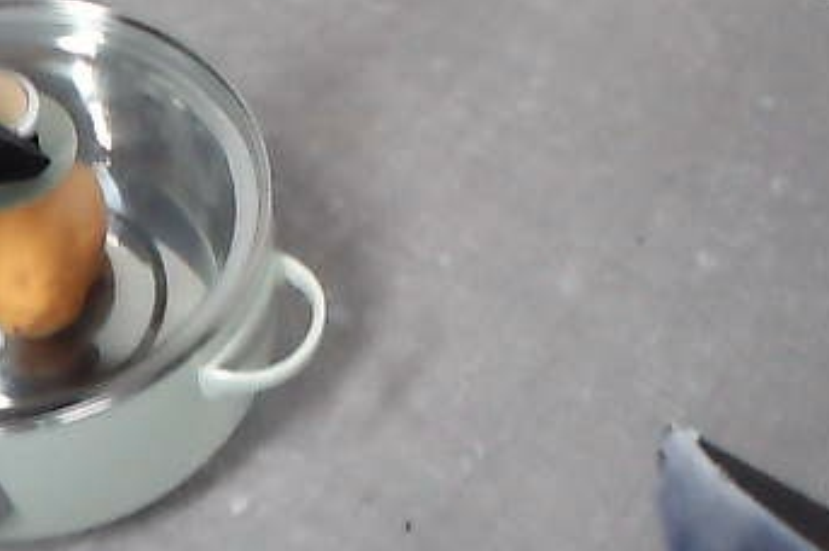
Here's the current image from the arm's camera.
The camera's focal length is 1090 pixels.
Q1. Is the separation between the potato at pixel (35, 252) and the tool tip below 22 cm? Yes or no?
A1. No

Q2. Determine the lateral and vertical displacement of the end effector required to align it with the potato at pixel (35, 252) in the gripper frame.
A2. Left by 13.4 cm and down by 11.7 cm

